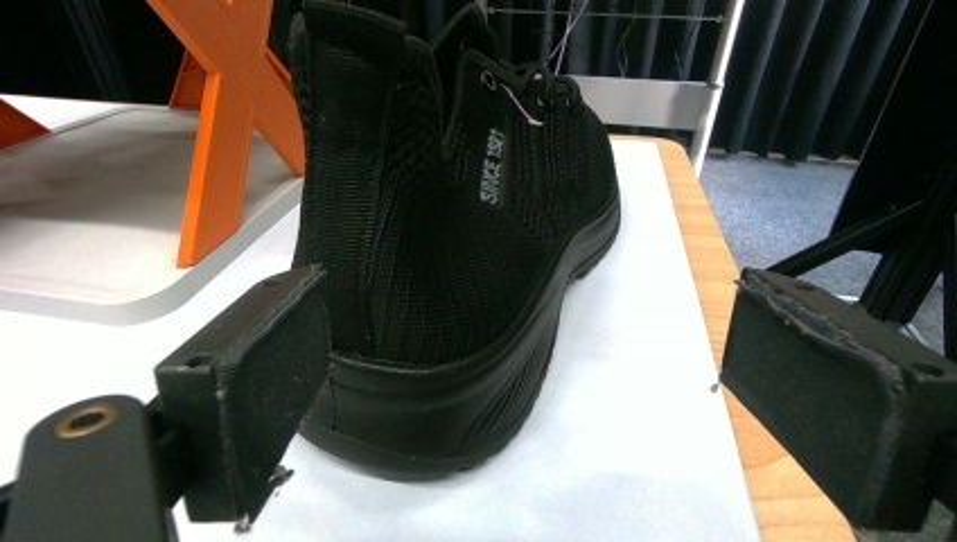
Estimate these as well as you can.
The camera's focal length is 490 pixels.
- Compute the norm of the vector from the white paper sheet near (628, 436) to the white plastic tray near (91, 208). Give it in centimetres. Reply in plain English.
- The direct distance between the white paper sheet near (628, 436) and the white plastic tray near (91, 208) works out to 30.8 centimeters.
